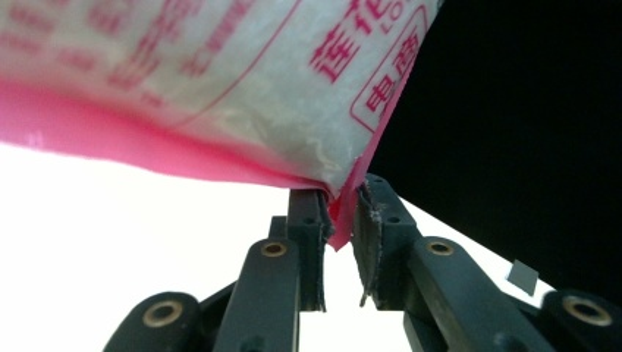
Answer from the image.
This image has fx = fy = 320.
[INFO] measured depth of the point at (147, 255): 0.173 m
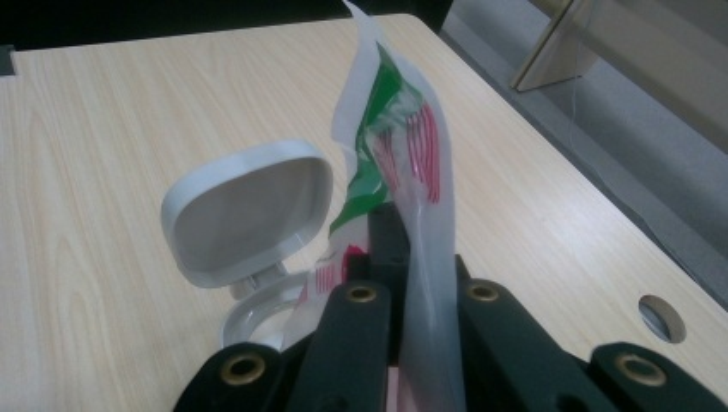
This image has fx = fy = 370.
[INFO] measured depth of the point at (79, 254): 0.276 m
